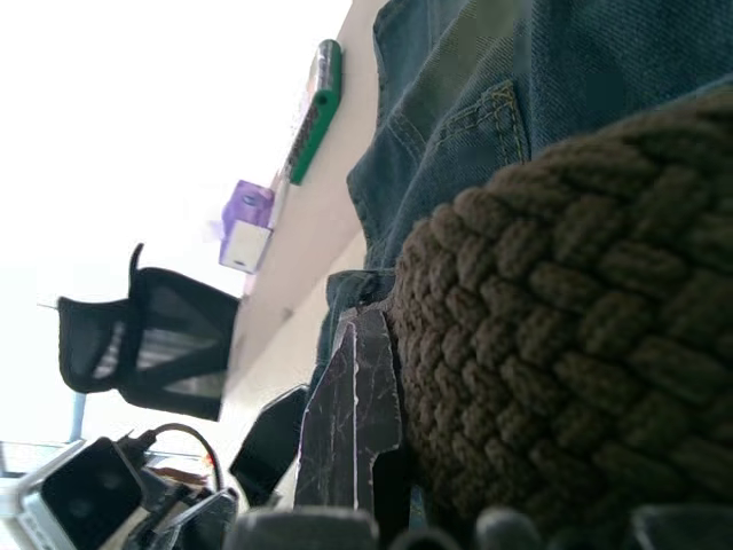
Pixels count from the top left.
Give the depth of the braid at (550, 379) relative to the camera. 64 mm
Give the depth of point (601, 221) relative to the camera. 63 mm
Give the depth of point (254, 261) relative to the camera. 733 mm
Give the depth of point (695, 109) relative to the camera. 60 mm
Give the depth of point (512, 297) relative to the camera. 70 mm
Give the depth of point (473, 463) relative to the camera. 66 mm
